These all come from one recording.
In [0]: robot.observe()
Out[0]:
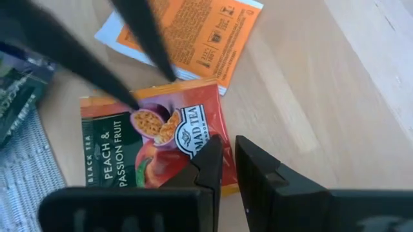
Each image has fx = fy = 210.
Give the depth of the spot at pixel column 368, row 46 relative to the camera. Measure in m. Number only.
0.110

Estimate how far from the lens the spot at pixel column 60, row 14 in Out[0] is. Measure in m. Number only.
0.110

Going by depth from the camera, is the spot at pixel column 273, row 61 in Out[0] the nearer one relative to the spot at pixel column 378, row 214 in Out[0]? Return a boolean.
false

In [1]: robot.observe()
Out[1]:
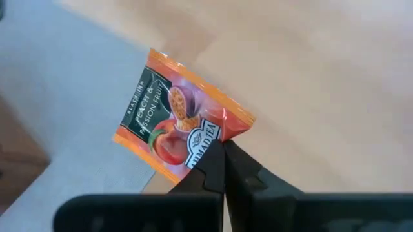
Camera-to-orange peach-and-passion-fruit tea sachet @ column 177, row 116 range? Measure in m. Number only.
0.122

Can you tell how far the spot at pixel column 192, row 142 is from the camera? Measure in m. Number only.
0.117

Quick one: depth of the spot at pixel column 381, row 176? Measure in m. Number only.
0.161

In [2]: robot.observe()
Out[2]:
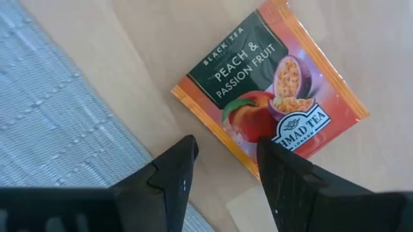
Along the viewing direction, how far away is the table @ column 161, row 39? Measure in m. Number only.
0.089

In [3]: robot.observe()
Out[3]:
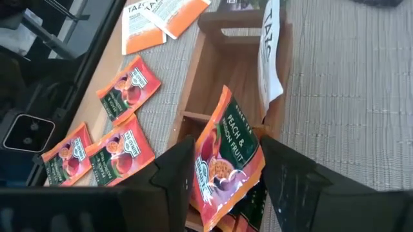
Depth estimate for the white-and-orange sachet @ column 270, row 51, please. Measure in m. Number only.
0.115

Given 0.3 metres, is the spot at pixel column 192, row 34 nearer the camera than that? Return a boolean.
true

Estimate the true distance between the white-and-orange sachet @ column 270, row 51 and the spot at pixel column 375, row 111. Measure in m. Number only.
0.114

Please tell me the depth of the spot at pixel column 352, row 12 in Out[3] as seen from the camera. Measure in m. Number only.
0.190

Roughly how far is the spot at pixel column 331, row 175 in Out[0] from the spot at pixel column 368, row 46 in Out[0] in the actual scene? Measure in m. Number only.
0.071

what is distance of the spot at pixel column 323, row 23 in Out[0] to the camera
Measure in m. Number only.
0.111

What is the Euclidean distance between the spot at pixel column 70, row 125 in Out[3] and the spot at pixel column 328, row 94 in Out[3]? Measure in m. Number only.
0.320

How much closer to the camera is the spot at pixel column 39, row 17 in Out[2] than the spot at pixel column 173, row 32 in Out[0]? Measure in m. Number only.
0.027

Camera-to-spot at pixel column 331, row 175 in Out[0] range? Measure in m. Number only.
0.097

